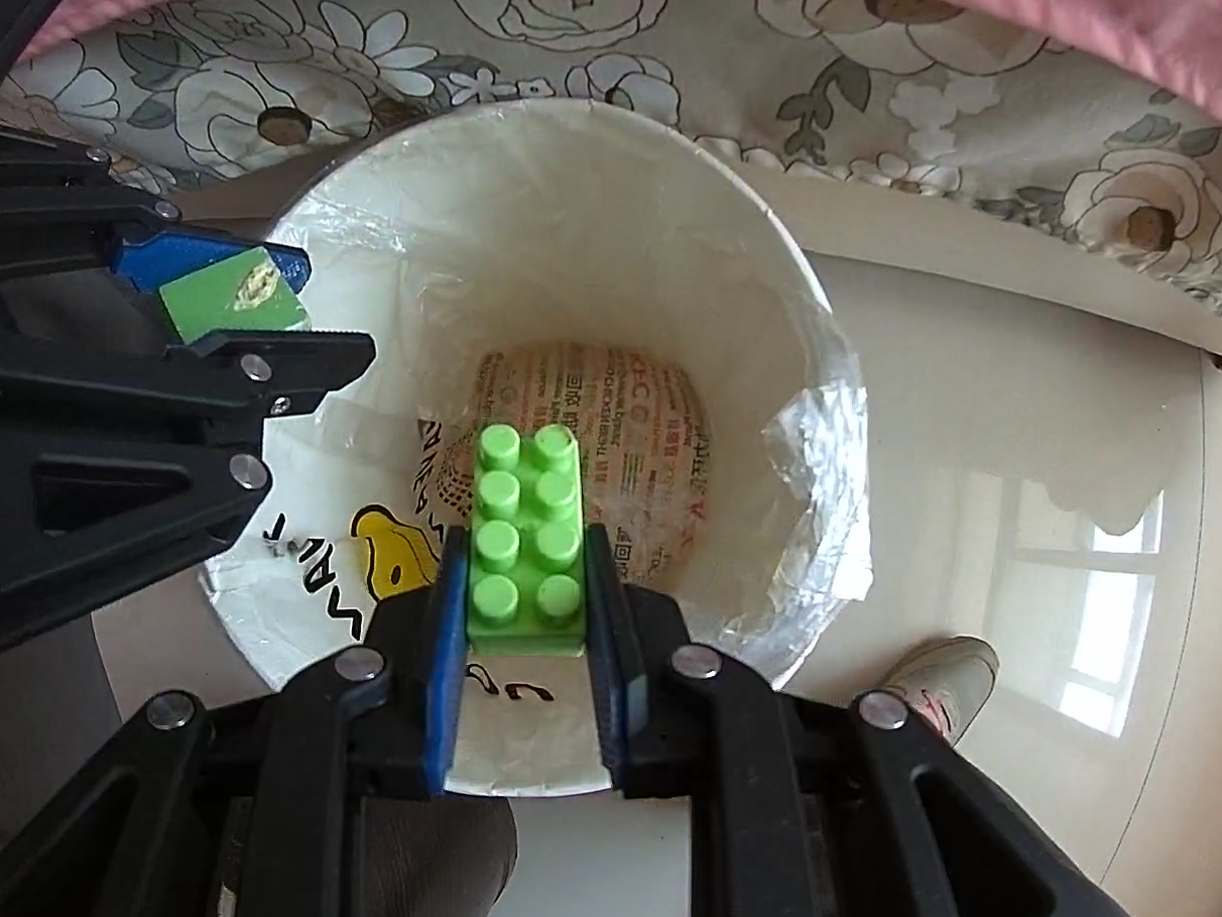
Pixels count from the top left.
<question>How wide is the green brick seen at (527, 585), for grasping purposes in metres?</question>
<answer>0.020</answer>
<question>How far from the camera would you say the green brick seen at (527, 585) is in metres?</question>
<answer>0.107</answer>
